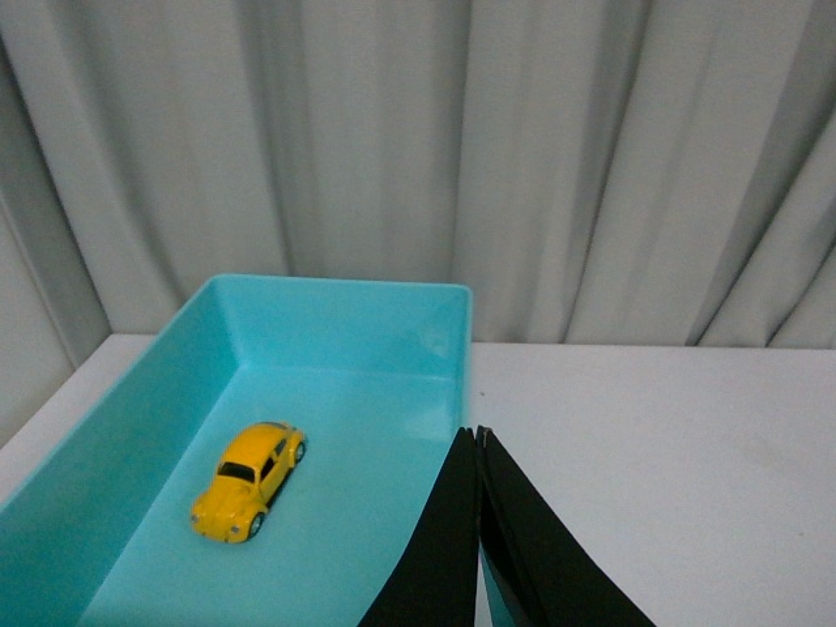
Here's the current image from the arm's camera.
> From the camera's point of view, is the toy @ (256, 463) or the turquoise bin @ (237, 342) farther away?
the turquoise bin
